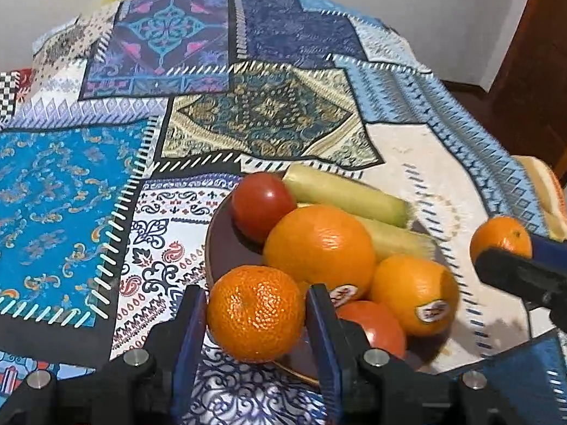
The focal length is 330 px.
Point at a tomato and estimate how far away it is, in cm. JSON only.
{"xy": [261, 198], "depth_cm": 21.6}
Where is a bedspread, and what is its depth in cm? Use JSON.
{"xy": [39, 206], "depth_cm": 24.6}
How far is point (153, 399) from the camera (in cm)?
6.6
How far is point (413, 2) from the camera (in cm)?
129.9
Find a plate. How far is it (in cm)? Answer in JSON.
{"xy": [222, 239], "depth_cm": 22.4}
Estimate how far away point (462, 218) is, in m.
0.28
